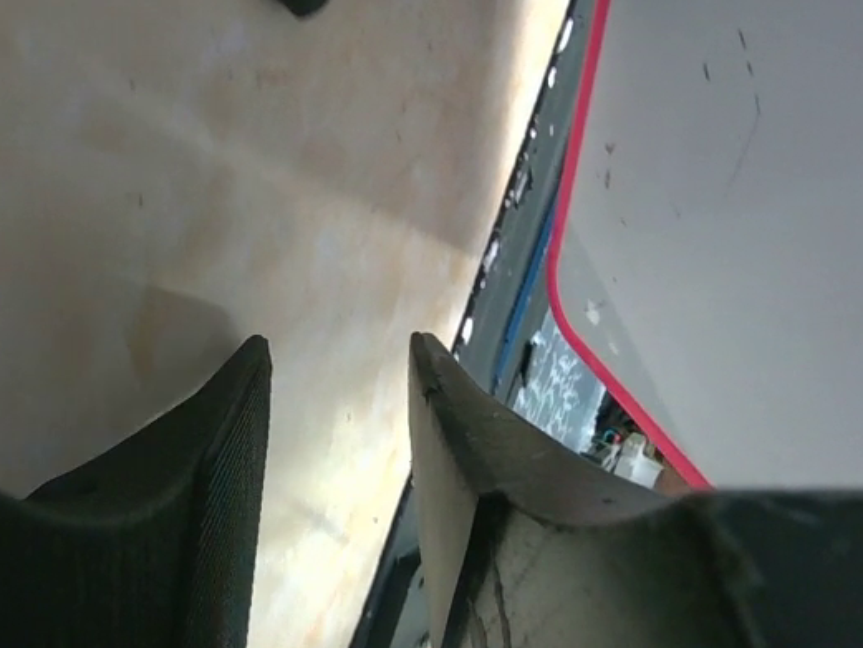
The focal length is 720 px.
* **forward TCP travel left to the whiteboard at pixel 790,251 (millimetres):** 29
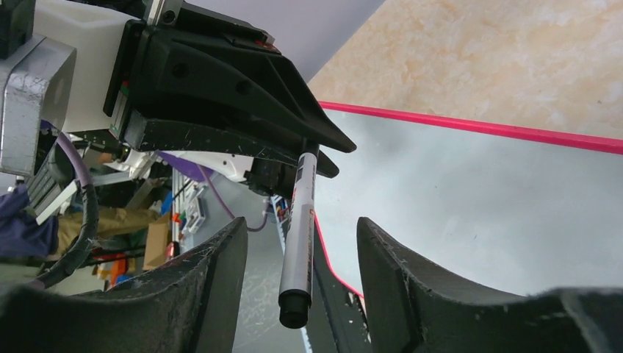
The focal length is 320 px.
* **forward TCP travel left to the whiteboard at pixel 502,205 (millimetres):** 47
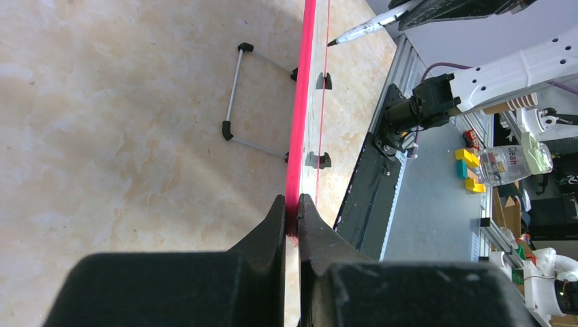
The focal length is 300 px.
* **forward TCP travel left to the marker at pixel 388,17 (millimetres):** 140
